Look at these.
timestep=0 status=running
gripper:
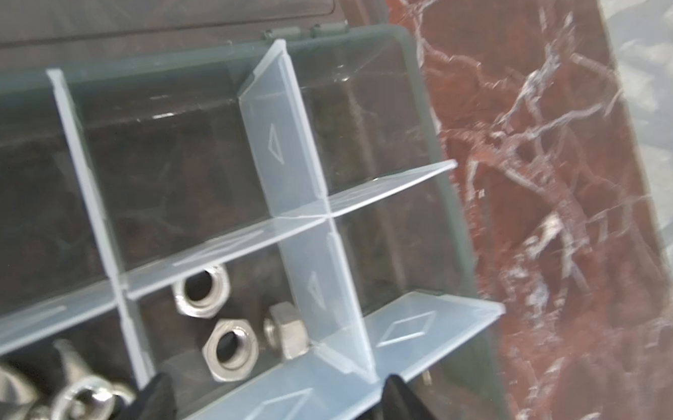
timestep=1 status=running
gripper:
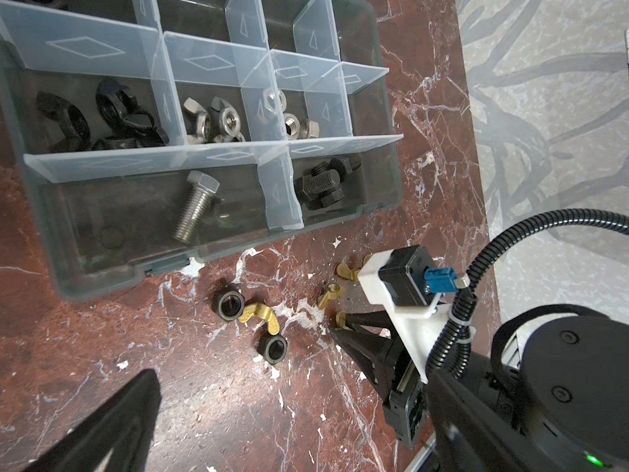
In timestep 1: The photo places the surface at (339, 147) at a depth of 261 mm.
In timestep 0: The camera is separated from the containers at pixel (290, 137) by 130 mm.
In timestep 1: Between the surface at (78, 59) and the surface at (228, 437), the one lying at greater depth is the surface at (228, 437).
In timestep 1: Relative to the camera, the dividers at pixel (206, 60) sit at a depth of 183 mm.
